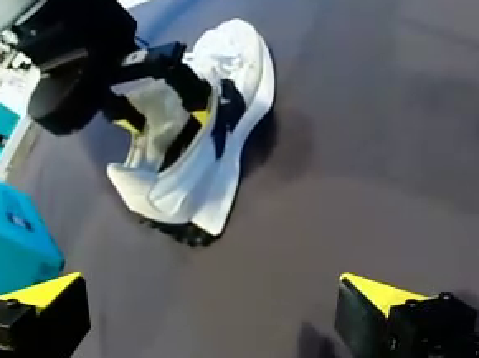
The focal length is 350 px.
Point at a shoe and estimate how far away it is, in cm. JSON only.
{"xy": [189, 190], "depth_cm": 34.2}
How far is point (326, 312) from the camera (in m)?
0.246
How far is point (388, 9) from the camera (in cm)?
35.3
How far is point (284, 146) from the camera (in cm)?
36.0
